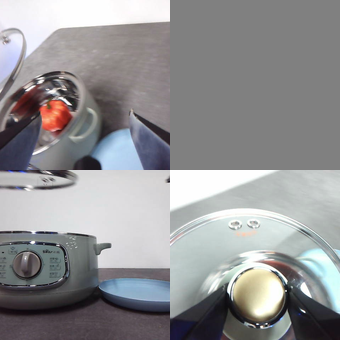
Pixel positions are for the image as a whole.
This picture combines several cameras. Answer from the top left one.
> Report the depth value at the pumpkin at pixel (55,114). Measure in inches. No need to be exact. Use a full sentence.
The distance from the camera to the pumpkin at pixel (55,114) is 16 in.
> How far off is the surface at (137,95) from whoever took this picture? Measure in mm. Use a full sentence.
The camera sees the surface at (137,95) at a depth of 455 mm.
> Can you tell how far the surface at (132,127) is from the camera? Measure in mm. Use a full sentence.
The distance between the lens and the surface at (132,127) is 121 mm.
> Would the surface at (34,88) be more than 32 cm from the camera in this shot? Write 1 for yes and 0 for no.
1
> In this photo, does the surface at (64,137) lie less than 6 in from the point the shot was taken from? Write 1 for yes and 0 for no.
0
